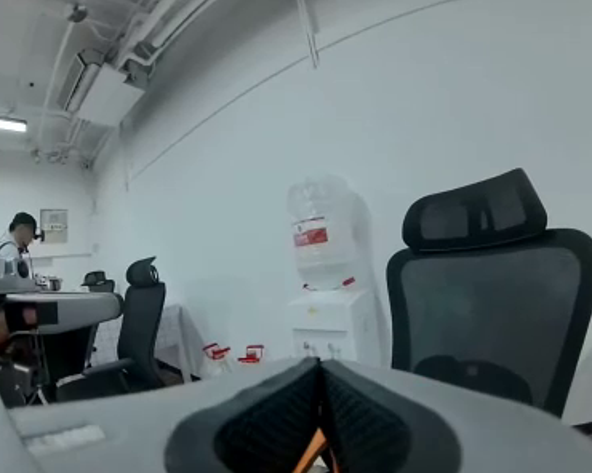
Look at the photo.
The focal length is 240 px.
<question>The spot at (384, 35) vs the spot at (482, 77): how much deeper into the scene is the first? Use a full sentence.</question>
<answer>The spot at (384, 35) is farther from the camera than the spot at (482, 77) by 23.4 cm.</answer>
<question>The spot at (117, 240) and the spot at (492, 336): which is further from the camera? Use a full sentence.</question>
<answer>Out of the spot at (117, 240) and the spot at (492, 336), the one further from the camera is the spot at (117, 240).</answer>
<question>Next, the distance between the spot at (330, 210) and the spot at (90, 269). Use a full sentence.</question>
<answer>The vector from the spot at (330, 210) to the spot at (90, 269) has a length of 488.7 cm.</answer>
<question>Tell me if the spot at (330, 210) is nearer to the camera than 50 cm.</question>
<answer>nope</answer>
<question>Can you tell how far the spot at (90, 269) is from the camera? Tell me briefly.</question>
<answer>The depth of the spot at (90, 269) is 375.7 cm.</answer>
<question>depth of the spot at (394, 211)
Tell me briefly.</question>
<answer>The scene depth at the spot at (394, 211) is 101.5 cm.</answer>
